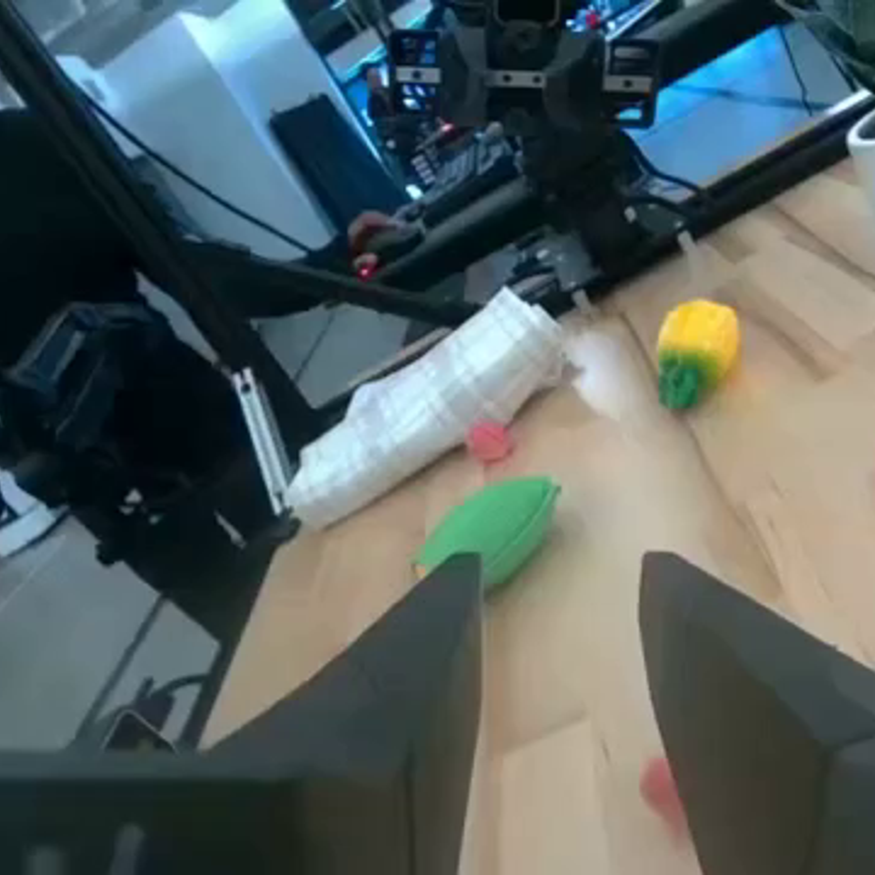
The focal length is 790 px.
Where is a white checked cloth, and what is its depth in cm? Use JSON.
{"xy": [480, 375], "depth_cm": 58.7}
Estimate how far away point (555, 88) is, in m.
0.496
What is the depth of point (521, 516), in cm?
42.4
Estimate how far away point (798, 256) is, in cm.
57.9
